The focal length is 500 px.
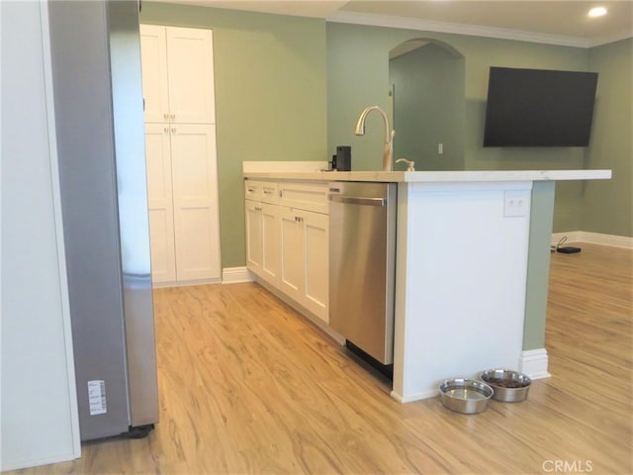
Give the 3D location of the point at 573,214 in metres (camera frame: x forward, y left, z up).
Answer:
(6.39, -3.25, 0.29)

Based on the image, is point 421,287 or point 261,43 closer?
point 421,287

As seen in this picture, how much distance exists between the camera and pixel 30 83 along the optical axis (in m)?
1.49

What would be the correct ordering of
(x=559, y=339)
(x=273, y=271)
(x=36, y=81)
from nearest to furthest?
(x=36, y=81), (x=559, y=339), (x=273, y=271)

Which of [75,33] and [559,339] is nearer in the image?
[75,33]

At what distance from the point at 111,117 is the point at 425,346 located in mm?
1468

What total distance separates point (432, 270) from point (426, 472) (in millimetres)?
774

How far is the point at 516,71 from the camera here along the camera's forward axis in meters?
5.41

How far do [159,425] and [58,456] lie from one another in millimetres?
358

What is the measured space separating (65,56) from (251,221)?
2.66 m

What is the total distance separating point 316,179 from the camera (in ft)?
9.07

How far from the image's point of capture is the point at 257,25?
4.18 metres

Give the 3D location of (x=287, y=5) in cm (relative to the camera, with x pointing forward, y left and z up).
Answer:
(399, 23, 184)

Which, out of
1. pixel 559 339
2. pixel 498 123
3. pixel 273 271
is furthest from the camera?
pixel 498 123

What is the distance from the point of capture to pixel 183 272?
4184 millimetres

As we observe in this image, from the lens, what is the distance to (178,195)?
412 centimetres

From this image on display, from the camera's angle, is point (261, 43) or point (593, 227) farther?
point (593, 227)

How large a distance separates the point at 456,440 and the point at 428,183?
0.95 meters

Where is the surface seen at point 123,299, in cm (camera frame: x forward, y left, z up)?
(169, 65, -21)

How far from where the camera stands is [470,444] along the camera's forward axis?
174 cm

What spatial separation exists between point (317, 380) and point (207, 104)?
268 cm

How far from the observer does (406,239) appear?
198 centimetres

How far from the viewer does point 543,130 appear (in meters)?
5.68
